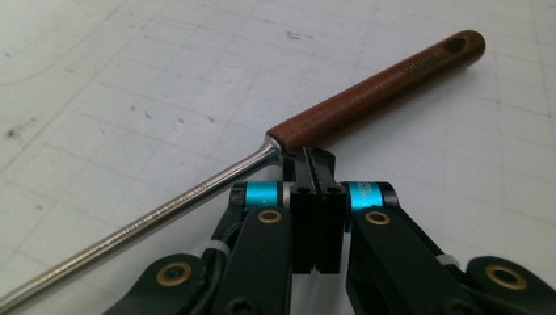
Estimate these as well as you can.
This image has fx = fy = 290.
- If I'm looking through this camera, how far away is the steel shaft seen at (x=150, y=214)? Reply in plain English.
- About 10.6 centimeters.
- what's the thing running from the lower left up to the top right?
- it's a utensil or tool with a brown wooden handle and a shiny metal shaft.
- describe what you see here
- a black robot gripper with blue accents is at the bottom of the view, in front of a wooden-handled metal utensil or tool lying on a white, scuffed surface with faint grid lines.
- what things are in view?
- wooden-handled metal utensil or tool, black gripper, white surface
